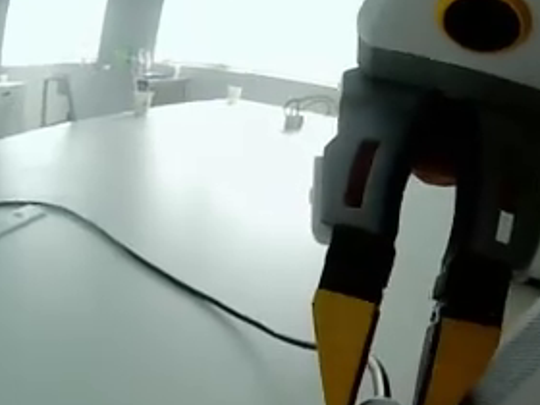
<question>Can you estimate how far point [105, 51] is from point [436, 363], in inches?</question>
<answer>148.8</answer>
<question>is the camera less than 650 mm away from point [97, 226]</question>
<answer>yes</answer>
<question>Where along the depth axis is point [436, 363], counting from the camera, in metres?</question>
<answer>0.115</answer>
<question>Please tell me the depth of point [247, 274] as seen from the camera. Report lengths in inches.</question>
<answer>17.5</answer>
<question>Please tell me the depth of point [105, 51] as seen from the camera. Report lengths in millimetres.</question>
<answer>3253</answer>
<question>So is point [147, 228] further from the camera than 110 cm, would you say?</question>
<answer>no</answer>
